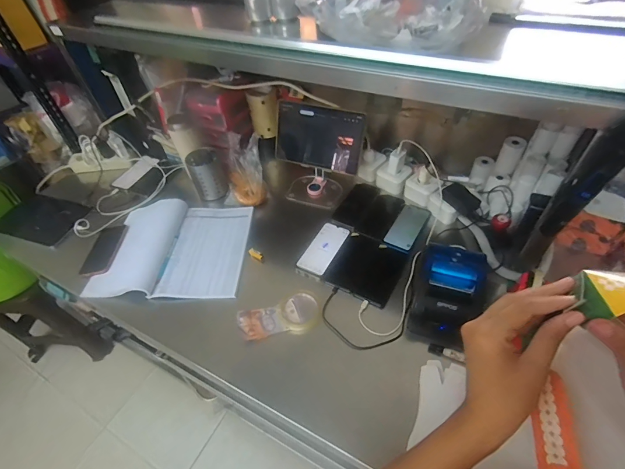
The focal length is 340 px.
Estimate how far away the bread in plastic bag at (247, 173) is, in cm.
96.5
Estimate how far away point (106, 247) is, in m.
0.880
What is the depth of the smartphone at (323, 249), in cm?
83.4
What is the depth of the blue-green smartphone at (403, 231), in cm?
86.3
